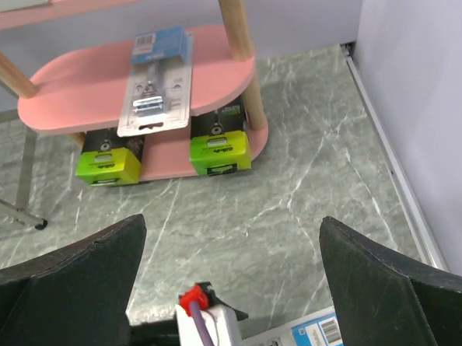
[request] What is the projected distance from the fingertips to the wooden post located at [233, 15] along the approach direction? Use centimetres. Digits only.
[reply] 32.8
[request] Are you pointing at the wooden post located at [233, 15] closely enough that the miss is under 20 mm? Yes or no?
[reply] no
